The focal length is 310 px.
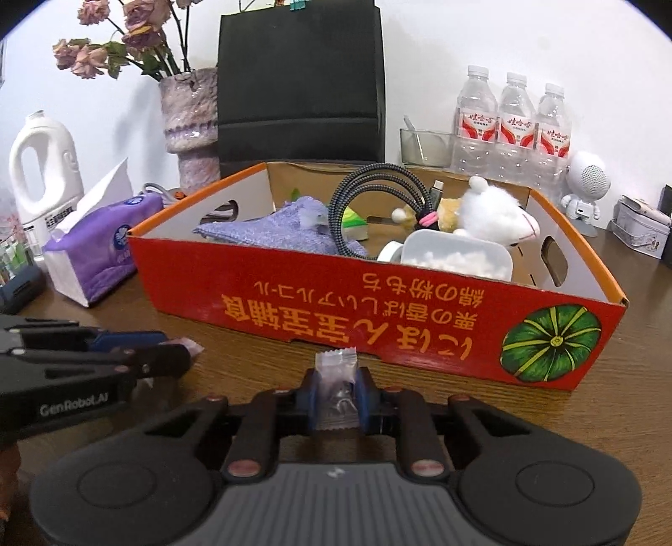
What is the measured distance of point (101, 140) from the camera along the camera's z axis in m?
0.613

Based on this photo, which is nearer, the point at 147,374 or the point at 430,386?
the point at 147,374

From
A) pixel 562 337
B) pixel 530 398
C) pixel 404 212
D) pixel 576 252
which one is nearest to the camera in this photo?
pixel 562 337

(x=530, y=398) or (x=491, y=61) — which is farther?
(x=491, y=61)

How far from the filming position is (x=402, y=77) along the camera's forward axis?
403 mm

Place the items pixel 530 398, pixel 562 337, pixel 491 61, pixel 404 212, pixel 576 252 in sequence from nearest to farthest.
pixel 562 337 < pixel 530 398 < pixel 576 252 < pixel 404 212 < pixel 491 61

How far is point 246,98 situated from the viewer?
381mm

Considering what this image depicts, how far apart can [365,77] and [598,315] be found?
1.238 feet

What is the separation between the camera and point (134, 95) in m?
0.521

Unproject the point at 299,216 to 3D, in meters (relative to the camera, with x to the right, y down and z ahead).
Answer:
(-0.032, -0.072, 0.253)

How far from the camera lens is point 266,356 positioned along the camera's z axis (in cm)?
19.3

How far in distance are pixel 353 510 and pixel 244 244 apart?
0.479 ft

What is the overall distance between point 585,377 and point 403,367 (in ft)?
0.440

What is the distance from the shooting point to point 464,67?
360 mm

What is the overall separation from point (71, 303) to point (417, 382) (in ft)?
1.139

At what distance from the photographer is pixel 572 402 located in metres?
0.147

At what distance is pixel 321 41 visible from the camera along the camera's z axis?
1.032ft

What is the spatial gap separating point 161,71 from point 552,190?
2.319 feet

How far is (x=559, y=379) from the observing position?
0.492 feet

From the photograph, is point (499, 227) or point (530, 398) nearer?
point (530, 398)

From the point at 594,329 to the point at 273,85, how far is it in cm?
46.7

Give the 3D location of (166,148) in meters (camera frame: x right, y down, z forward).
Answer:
(-0.311, -0.282, 0.455)

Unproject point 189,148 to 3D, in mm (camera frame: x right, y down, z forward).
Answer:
(-254, -266, 445)
